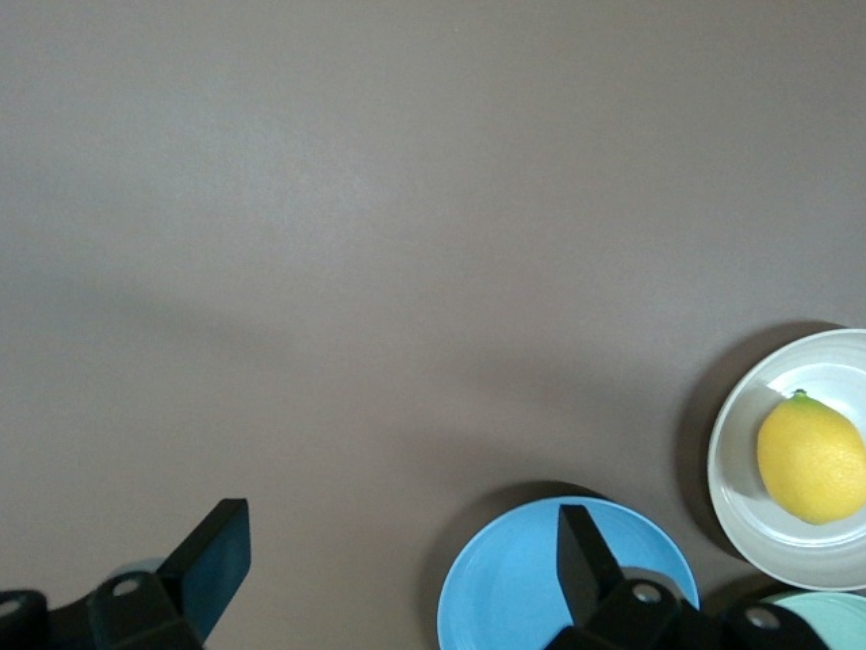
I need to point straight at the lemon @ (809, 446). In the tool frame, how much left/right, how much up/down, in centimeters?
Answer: 26.3 cm right, 3.3 cm down
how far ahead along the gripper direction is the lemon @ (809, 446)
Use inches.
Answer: ~7.4 in
